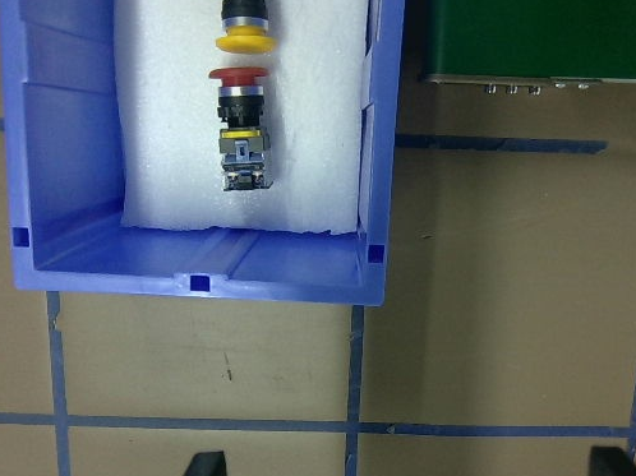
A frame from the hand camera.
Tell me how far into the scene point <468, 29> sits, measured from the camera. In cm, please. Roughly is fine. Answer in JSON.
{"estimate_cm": 36}
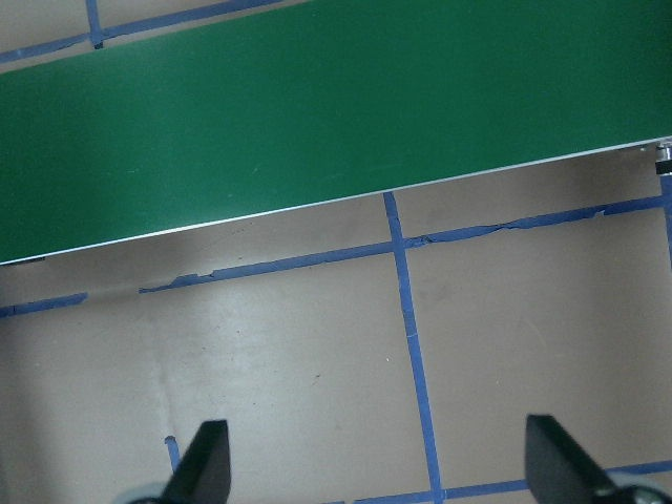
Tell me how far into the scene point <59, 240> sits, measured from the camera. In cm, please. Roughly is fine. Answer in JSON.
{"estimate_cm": 39}
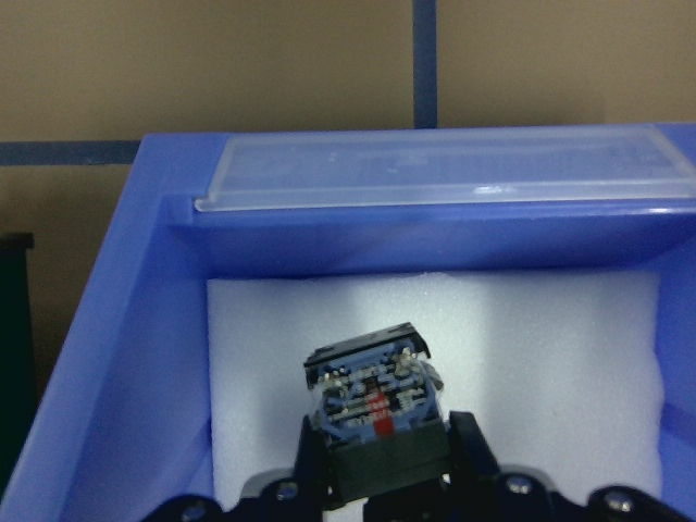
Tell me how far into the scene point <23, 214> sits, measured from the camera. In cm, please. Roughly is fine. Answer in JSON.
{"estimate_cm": 21}
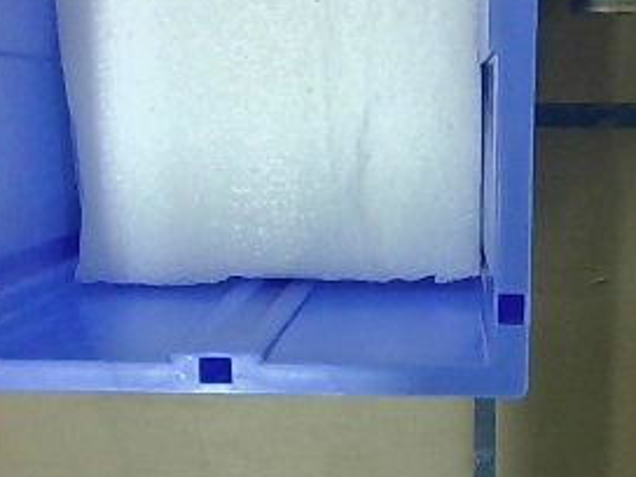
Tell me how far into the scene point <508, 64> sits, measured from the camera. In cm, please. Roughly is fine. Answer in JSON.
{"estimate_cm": 33}
